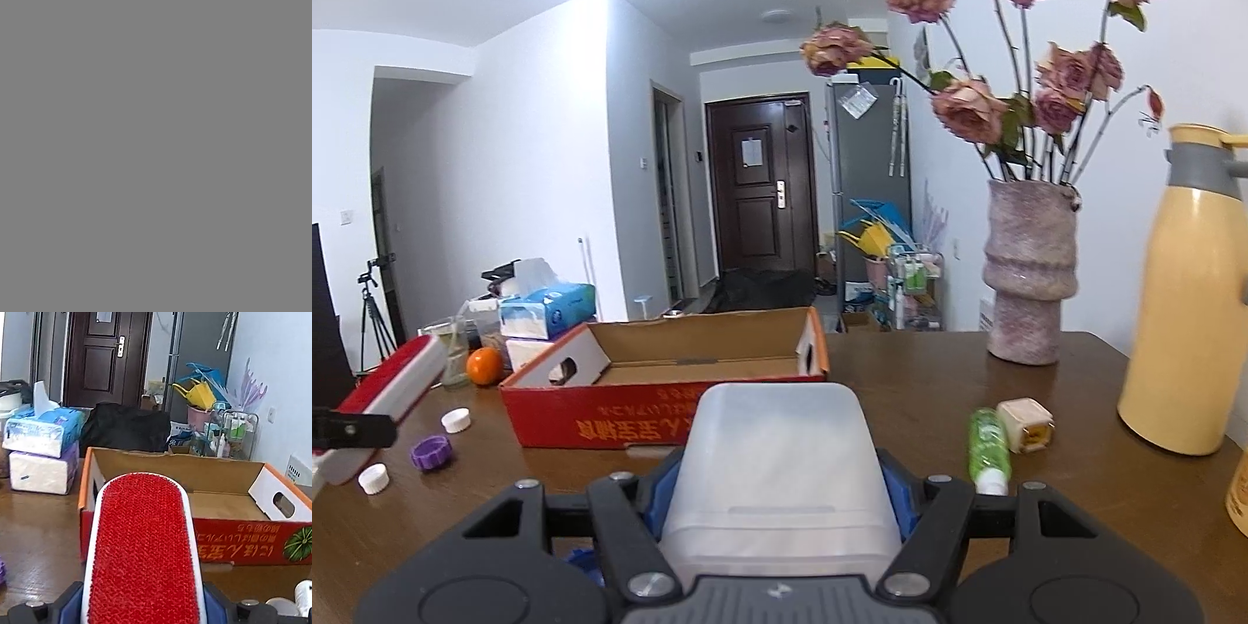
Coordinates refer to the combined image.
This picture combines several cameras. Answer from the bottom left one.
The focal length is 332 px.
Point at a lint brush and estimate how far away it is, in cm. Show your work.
Position in the image: (143, 567)
Opposite edges: (85, 573), (202, 585)
Size in the image = sqrt((202 - 85)^2 + (585 - 573)^2) = 118 px
Real size: about 5.0 cm
Distance = focal length * real size / size in the image = 332 * 5.0 / 118 = 14.1 cm
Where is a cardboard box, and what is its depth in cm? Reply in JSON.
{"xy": [234, 543], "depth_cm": 38.1}
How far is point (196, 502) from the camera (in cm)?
55.4
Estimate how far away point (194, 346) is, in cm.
274.2
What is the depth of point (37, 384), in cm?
46.7
